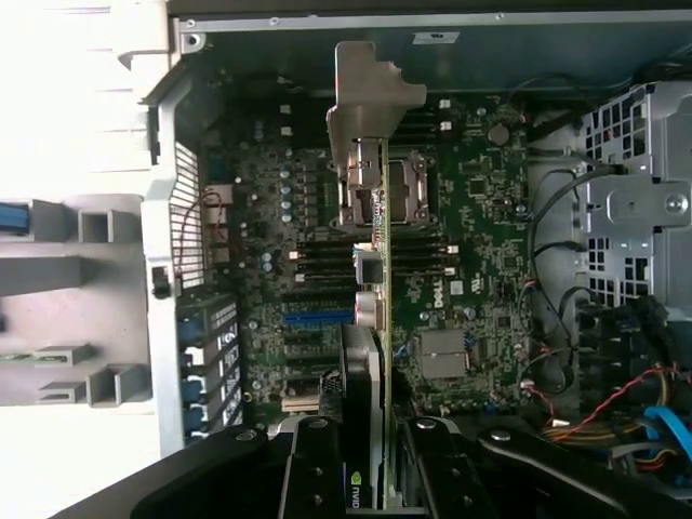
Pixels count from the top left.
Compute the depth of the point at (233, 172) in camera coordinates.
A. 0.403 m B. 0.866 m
A. 0.403 m
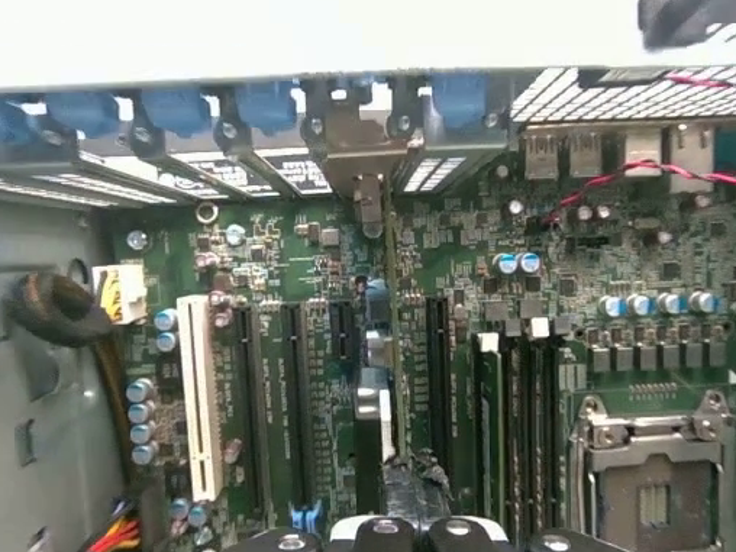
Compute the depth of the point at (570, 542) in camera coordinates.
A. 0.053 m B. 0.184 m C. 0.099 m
C. 0.099 m
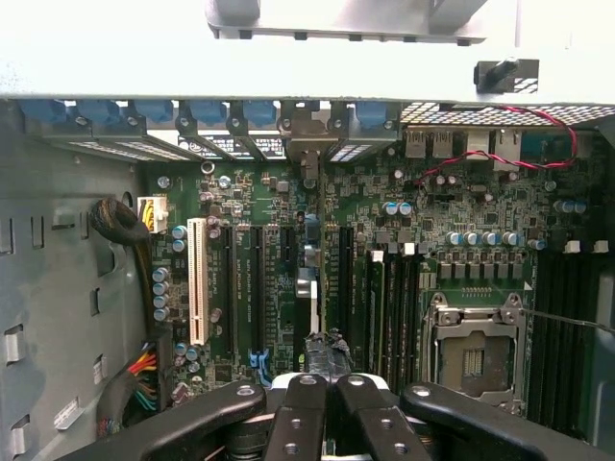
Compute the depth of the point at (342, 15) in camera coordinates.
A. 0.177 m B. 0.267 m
B. 0.267 m
